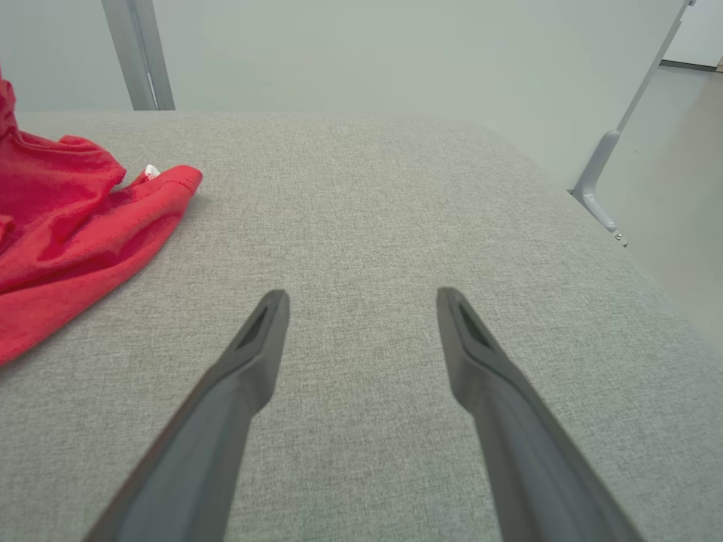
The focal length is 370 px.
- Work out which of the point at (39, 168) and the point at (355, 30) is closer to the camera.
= point at (39, 168)
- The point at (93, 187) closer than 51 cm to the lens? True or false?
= True.
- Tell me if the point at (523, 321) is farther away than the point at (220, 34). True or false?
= False.
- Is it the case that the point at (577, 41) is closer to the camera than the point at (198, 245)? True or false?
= False.
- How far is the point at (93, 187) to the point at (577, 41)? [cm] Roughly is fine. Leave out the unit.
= 82
